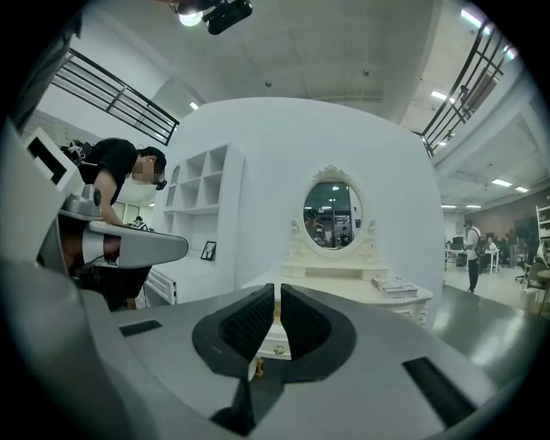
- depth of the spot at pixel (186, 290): 63.1 cm
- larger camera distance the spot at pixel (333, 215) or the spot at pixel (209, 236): the spot at pixel (209, 236)
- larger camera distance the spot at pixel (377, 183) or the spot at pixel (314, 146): the spot at pixel (314, 146)
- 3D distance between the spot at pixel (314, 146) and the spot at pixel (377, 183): 61.2 cm
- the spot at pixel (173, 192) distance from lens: 119.9 cm
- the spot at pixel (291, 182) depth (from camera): 103.3 cm
